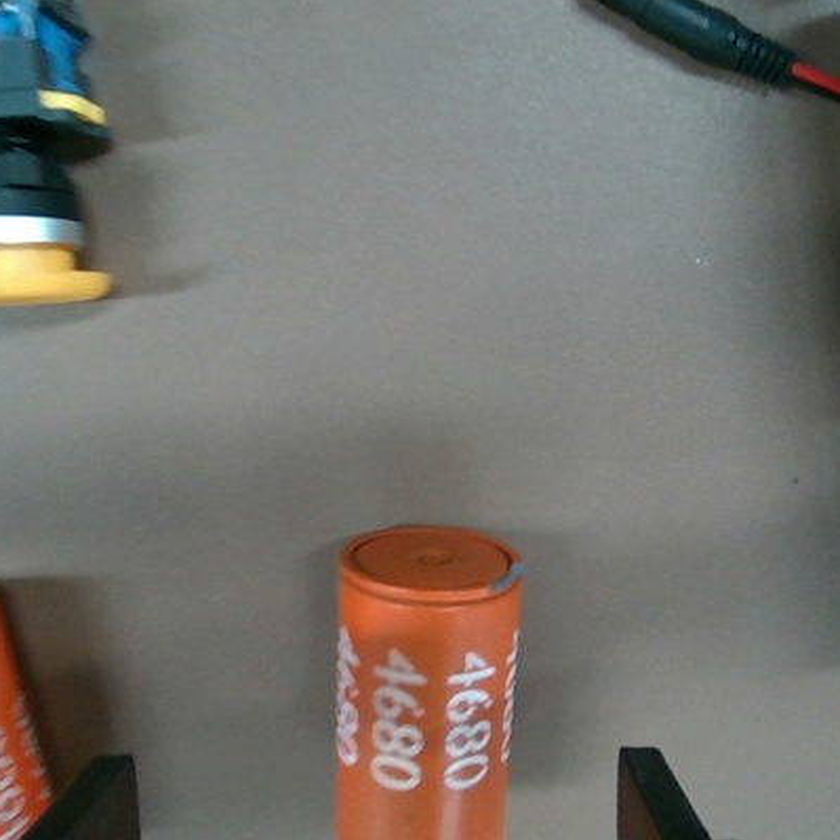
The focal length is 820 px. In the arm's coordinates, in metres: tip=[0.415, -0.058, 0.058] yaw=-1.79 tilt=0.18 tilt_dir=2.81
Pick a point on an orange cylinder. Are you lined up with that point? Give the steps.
Orange cylinder: at (430, 594)
Where the gripper would land: (389, 713)
Gap right in the image ≈ 0.010 m
Gap up in the image ≈ 0.028 m
Image right, in the arm's axes = (cos(yaw), sin(yaw)) = (cos(-1.79), sin(-1.79)) = (-0.217, -0.976)
Image up, in the arm's axes = (-sin(yaw), cos(yaw)) = (0.976, -0.217)
Move = gap right * image right + gap up * image up = 0.010 * (-0.217, -0.976) + 0.028 * (0.976, -0.217) = (0.025, -0.016) m
Goal = tip + move = (0.415, -0.058) + (0.025, -0.016) = (0.440, -0.074) m
Distance to move = sqrt(0.025^2 + (-0.016)^2) = 0.030 m
Lined up (within 0.02 m)? 0.030 >= 0.02, so no
